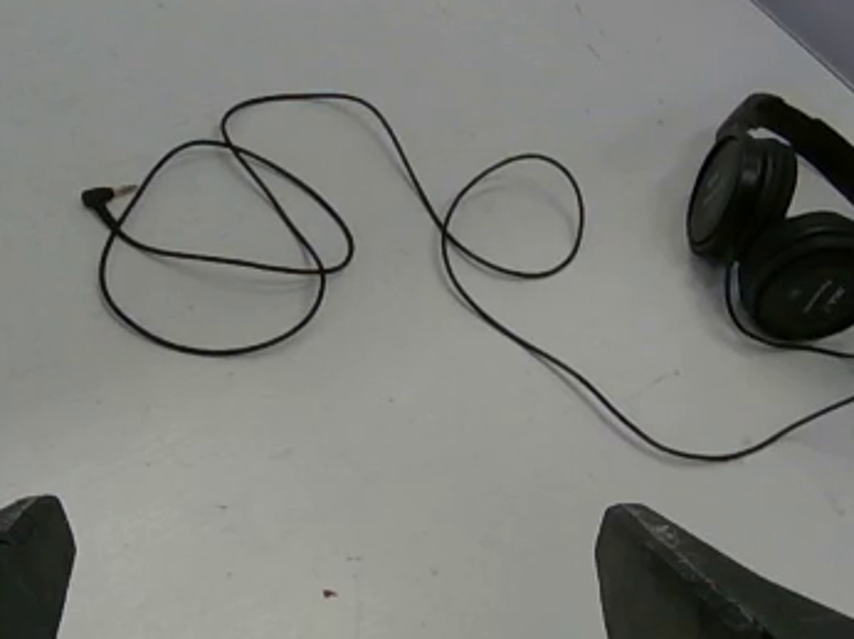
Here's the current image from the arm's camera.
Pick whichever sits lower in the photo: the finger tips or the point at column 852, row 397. The finger tips.
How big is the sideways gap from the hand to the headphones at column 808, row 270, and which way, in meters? 0.228 meters to the right.
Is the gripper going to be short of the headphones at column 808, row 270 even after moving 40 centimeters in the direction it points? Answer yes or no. No.
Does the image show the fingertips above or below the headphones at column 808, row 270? Below.
